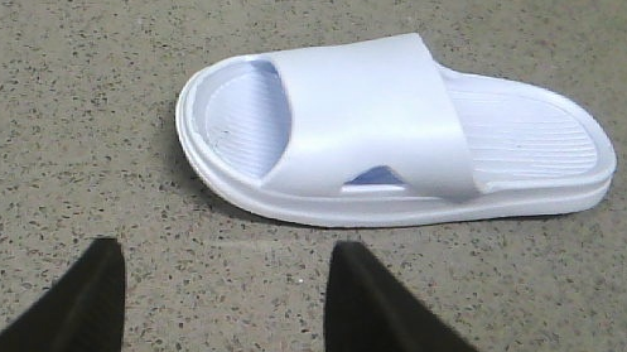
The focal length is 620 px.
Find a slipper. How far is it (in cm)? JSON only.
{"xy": [358, 134], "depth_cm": 27.4}
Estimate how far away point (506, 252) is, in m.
0.312
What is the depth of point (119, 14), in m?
0.357
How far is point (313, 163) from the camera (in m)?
0.269
